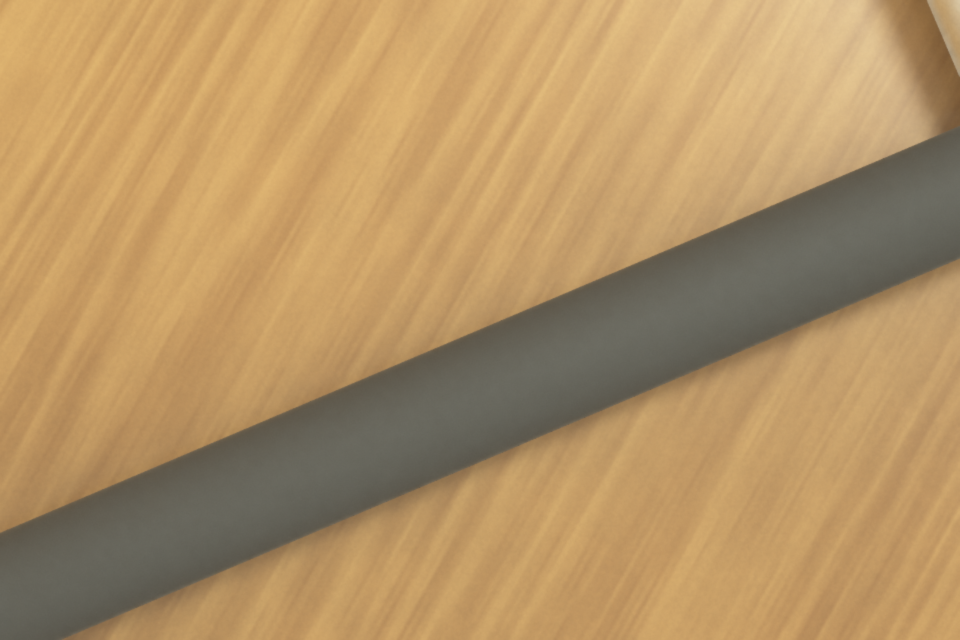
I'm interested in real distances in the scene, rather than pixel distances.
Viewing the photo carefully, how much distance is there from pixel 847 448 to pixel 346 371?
10.6 cm

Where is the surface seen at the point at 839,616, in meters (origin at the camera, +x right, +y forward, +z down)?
(0.075, 0.513, 0.062)

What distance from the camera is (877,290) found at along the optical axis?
0.498 metres

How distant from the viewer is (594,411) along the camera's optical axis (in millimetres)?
499

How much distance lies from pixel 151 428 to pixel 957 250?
17.0 cm

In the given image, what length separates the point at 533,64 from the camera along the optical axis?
0.515 meters

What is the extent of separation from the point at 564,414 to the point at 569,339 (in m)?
0.016

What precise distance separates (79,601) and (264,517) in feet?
0.133

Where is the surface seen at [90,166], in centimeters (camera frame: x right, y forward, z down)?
(-8.2, 51.5, -3.2)

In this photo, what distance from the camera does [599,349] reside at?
0.489 meters

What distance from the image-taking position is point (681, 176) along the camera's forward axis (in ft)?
1.688

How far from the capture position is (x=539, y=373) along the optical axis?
1.603 feet

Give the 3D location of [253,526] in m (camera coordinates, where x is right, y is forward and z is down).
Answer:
(-0.045, 0.490, 0.041)

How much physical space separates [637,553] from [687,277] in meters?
0.063

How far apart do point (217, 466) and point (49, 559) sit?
0.125 feet

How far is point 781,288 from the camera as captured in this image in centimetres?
48.9

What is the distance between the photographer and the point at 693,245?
49.6cm

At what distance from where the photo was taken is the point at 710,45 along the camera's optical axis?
0.515 metres
